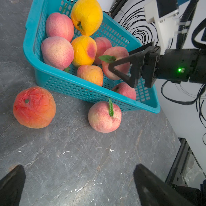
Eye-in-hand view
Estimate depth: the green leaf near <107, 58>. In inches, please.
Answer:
11.7 inches.
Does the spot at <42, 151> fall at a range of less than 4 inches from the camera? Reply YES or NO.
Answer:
NO.
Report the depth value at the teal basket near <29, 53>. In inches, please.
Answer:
5.7 inches.
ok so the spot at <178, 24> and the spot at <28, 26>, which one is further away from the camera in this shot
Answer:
The spot at <178, 24>.
